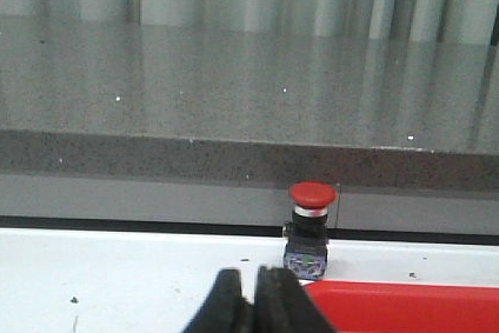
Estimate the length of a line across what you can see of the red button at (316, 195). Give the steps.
True span: about 3.6 cm
Endpoints: (290, 195), (334, 195)
Apparent span = 334 - 290 = 44 px
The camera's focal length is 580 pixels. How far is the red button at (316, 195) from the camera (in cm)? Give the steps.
Distance from the camera = focal length * true span / apparent span = 580 * 3.6 / 44 = 47.5 cm
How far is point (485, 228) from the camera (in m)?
0.569
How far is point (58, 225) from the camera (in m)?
0.553
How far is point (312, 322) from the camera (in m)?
0.095
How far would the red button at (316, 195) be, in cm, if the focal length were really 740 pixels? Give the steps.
Distance from the camera = focal length * true span / apparent span = 740 * 3.6 / 44 = 60.5 cm
